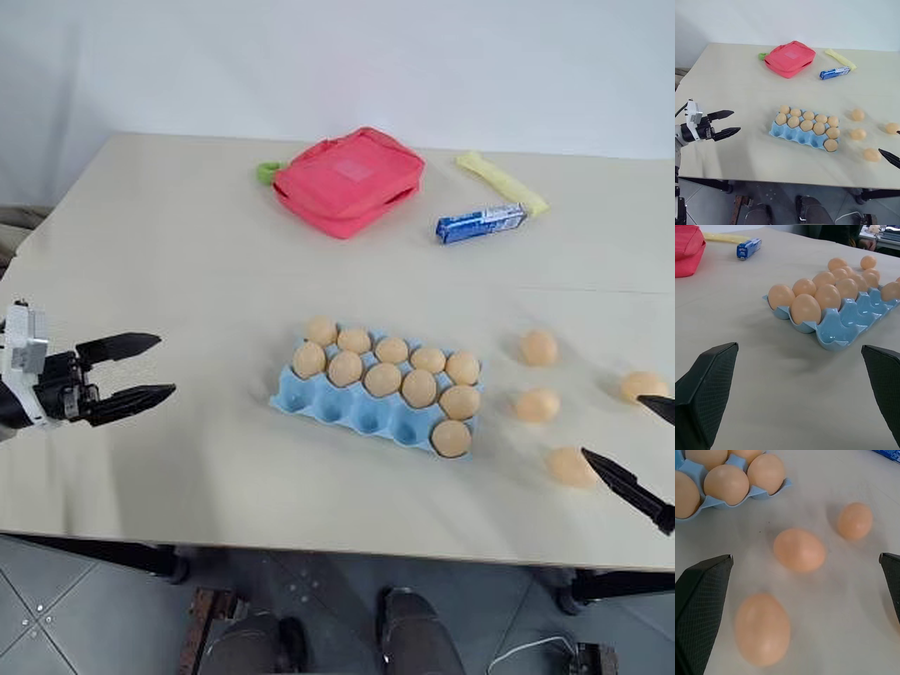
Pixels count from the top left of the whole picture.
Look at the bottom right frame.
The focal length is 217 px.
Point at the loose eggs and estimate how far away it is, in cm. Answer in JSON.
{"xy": [799, 550], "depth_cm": 17.1}
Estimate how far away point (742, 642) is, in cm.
12.9
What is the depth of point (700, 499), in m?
0.190
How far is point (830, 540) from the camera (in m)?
0.238
